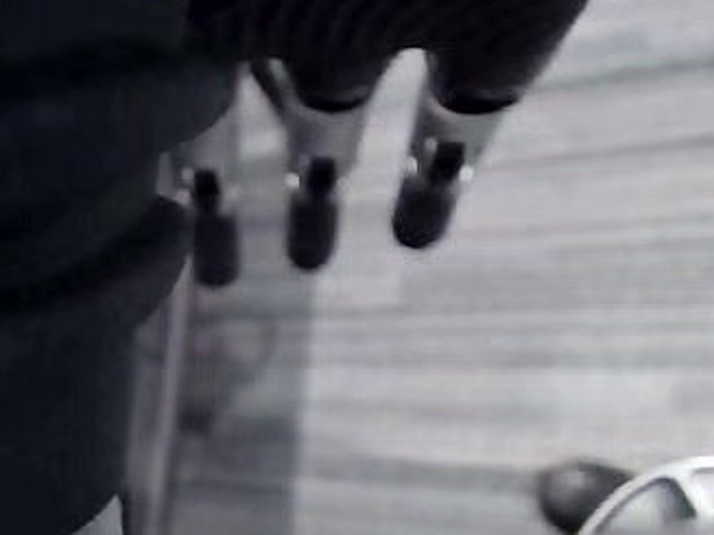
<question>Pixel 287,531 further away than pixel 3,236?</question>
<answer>yes</answer>
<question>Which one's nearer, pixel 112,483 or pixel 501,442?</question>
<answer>pixel 112,483</answer>
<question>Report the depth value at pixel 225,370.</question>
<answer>approx. 648 millimetres</answer>
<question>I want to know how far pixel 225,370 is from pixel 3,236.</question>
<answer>approx. 619 millimetres</answer>
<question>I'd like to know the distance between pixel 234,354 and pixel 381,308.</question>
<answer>approx. 156 millimetres</answer>
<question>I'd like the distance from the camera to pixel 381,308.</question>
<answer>approx. 616 millimetres</answer>
